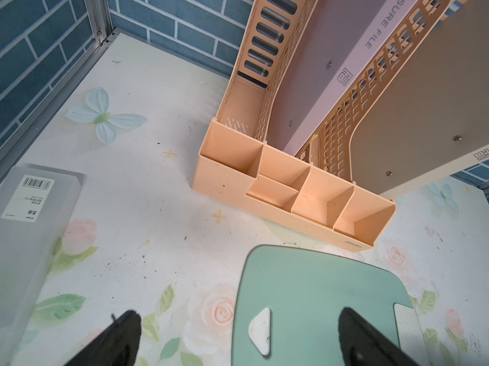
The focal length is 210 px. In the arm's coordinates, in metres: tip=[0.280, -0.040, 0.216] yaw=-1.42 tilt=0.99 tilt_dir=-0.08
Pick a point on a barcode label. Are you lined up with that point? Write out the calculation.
Barcode label: pixel (32, 182)
Spot straight below the gripper: (186, 311)
Offset right in the image: about -0.209 m
Offset up in the image: about 0.137 m
Image right, in the arm's axes = (cos(yaw), sin(yaw)) = (cos(-1.42), sin(-1.42)) = (0.150, -0.989)
Image up, in the arm's axes = (-sin(yaw), cos(yaw)) = (0.989, 0.150)
Move = offset right * image right + offset up * image up = -0.209 * (0.150, -0.989) + 0.137 * (0.989, 0.150) = (0.104, 0.227) m
New position = tip + move = (0.280, -0.040) + (0.104, 0.227) = (0.384, 0.187) m
Distance to move = sqrt(0.104^2 + 0.227^2) = 0.250 m
Lined up (within 0.02 m)? 0.250 >= 0.02, so no
